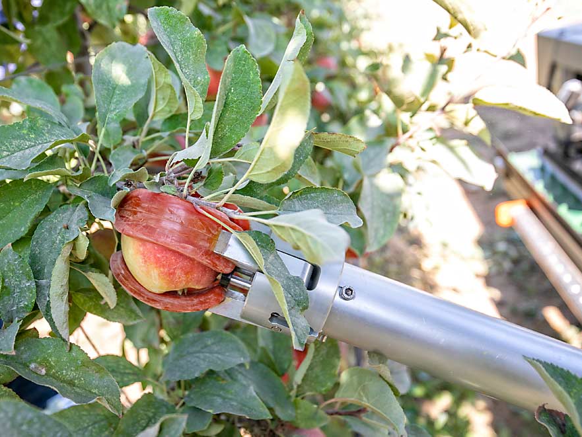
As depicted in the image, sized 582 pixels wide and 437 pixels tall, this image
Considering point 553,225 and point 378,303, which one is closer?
point 378,303

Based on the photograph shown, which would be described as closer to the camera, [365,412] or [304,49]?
[304,49]

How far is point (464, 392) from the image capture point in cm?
173

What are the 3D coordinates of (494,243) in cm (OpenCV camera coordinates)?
(95, 12, 242)

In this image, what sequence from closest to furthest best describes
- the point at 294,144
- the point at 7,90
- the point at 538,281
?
the point at 294,144, the point at 7,90, the point at 538,281

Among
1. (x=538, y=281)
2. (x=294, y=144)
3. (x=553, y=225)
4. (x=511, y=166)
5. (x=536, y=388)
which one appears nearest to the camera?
(x=294, y=144)

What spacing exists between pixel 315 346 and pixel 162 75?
13.6 inches

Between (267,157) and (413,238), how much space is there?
2240 mm

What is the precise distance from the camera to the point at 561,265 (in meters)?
1.46

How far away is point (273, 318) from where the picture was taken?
0.40 meters

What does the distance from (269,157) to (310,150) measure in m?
0.08

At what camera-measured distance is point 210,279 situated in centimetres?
42

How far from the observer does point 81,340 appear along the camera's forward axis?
1656mm

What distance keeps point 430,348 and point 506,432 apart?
1409mm

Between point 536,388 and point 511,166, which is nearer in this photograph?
point 536,388

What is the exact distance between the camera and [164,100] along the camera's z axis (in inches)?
20.7

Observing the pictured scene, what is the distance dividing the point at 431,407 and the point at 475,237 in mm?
1043

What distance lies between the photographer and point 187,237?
375 millimetres

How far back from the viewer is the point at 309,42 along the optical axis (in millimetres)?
426

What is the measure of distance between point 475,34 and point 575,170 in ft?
4.75

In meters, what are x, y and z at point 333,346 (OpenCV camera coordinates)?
(0.05, 0.15, 0.61)

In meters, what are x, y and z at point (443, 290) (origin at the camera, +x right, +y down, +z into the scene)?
(0.64, 0.30, 2.15)

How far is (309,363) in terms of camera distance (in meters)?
0.60
